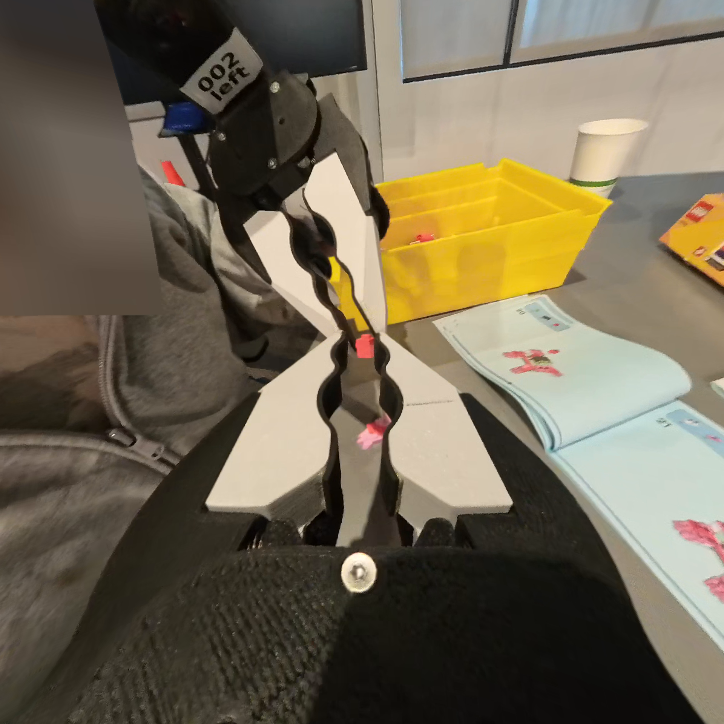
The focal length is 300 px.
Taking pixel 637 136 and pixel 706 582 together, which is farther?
pixel 637 136

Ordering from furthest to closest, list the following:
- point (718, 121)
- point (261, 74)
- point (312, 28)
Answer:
1. point (718, 121)
2. point (312, 28)
3. point (261, 74)

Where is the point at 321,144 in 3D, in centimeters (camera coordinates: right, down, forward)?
(-2.2, -11.5, 16.2)

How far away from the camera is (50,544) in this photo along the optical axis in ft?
0.52

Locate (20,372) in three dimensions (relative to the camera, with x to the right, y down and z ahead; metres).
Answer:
(-0.179, 0.006, 0.159)

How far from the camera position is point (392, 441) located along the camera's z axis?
0.259 ft

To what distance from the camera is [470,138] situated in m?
2.33

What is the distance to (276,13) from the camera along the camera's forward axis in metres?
1.09

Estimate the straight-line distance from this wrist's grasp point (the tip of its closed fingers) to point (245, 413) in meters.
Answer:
0.08

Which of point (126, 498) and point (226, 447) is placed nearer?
point (226, 447)

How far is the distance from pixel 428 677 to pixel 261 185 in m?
0.20

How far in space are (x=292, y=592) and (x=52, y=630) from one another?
0.22 meters

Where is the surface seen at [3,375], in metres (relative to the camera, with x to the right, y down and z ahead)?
(-0.186, 0.007, 0.158)

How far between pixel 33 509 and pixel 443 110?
9.750 ft

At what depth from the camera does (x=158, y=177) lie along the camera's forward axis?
2581mm

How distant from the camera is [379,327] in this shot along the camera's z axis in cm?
15.6

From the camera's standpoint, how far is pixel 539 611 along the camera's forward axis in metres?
0.05

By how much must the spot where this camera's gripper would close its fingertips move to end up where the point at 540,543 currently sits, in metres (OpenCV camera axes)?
(0.034, 0.048, -0.096)

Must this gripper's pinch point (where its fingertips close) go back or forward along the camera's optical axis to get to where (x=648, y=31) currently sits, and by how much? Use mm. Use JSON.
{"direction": "forward", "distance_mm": 1679}

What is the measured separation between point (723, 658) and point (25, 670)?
35.5cm

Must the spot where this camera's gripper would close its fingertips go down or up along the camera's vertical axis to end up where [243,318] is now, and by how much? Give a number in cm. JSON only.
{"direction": "up", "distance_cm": 3.9}

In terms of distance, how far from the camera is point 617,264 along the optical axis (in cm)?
40.1

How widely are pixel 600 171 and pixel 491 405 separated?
478 millimetres

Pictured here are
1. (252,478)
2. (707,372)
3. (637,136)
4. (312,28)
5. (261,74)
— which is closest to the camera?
(252,478)

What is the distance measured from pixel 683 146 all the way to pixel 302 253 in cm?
324.3

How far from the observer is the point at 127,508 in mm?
190

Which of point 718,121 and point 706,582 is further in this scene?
point 718,121
